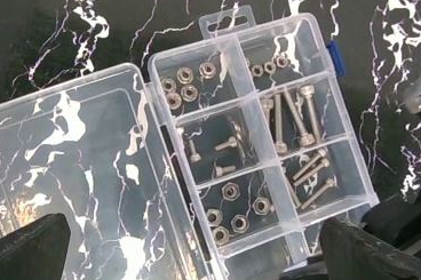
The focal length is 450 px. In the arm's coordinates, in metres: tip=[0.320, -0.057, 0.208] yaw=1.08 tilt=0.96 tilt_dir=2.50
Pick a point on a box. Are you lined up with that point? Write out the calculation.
Box: pixel (262, 145)
Where the gripper would land, going straight down: (144, 216)
Error right in the picture: about 0.085 m
Error up in the picture: about 0.055 m
Picture right, in the arm's axes = (cos(yaw), sin(yaw)) = (cos(1.08), sin(1.08)) = (0.471, 0.882)
Picture up, in the arm's axes = (-sin(yaw), cos(yaw)) = (-0.882, 0.471)
Move = error right * picture right + error up * picture up = 0.085 * (0.471, 0.882) + 0.055 * (-0.882, 0.471) = (-0.008, 0.101) m
Goal = tip + move = (0.320, -0.057) + (-0.008, 0.101) = (0.312, 0.044) m
Distance to move = sqrt((-0.008)^2 + 0.101^2) = 0.101 m
Lined up (within 0.02 m)? 0.101 >= 0.02, so no
